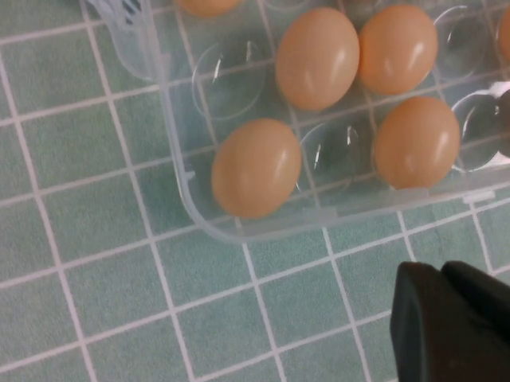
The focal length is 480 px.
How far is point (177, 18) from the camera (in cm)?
27.7
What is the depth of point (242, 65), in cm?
28.1
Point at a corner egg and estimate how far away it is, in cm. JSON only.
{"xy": [257, 168], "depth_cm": 23.8}
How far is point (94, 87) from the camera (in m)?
0.269
